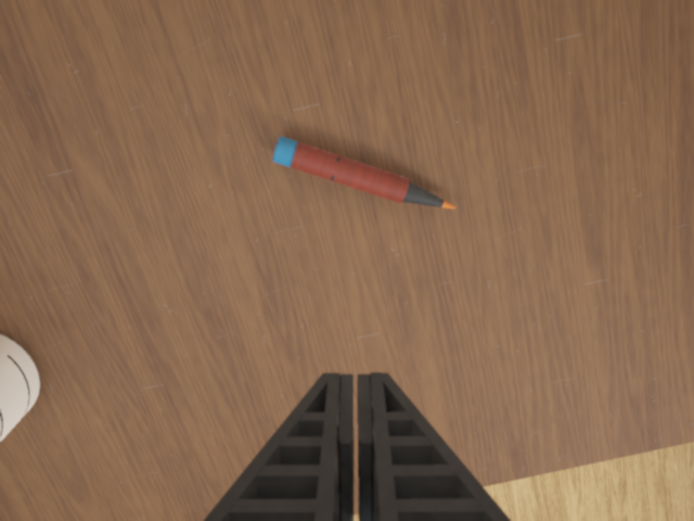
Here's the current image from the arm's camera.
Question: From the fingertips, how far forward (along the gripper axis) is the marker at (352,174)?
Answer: 23.9 centimetres from the fingertips.

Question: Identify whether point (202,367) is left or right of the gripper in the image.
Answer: My answer: left.

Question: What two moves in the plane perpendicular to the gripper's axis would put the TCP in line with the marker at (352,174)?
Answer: Move 0.0 centimetres to the left and 0.3 centimetres up to align with the marker at (352,174).

